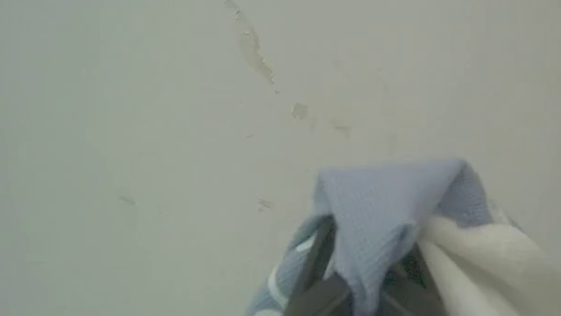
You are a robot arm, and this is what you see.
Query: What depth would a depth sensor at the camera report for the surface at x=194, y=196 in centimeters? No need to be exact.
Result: 43 cm or so.
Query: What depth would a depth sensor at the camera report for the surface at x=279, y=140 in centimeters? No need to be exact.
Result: 44 cm or so.
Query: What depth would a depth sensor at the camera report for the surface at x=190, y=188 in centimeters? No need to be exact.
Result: 43 cm or so.
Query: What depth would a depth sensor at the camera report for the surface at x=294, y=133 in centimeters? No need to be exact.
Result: 44 cm or so.
